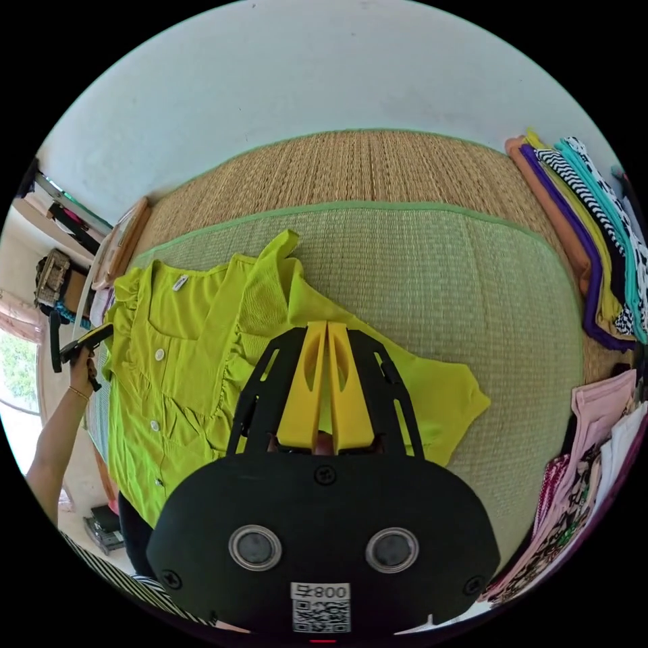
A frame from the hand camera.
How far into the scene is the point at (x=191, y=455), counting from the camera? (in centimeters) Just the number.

19.1

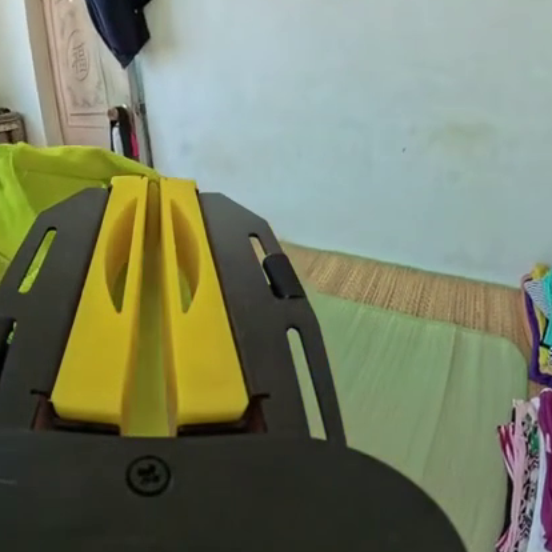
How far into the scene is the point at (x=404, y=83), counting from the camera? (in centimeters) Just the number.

108.3

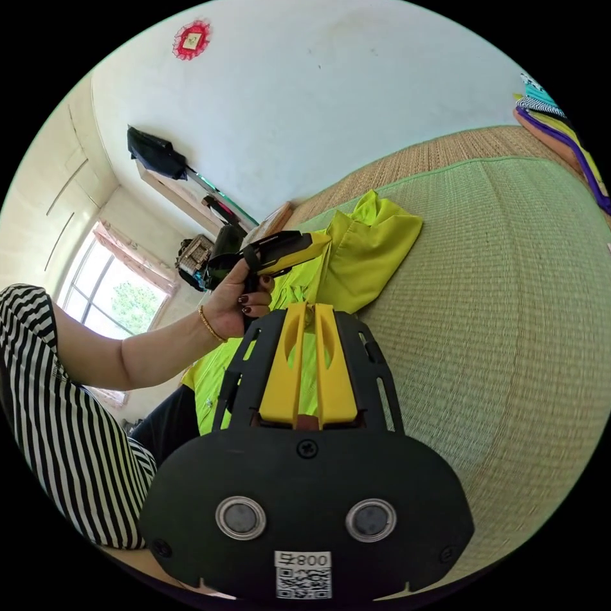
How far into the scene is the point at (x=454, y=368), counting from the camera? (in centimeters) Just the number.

10.8

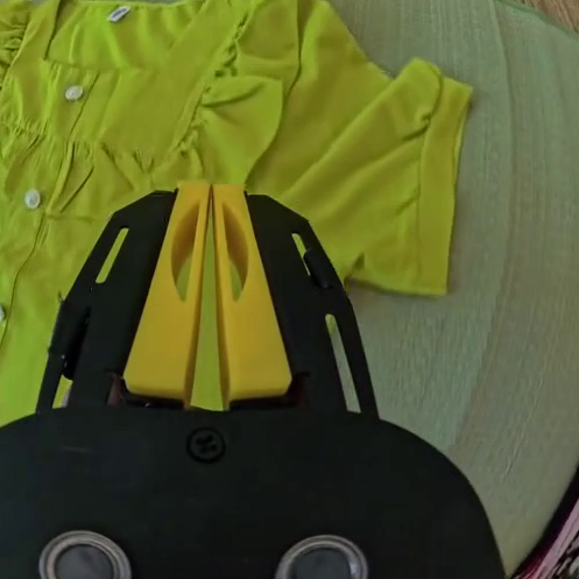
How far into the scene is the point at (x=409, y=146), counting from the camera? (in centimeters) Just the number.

24.0

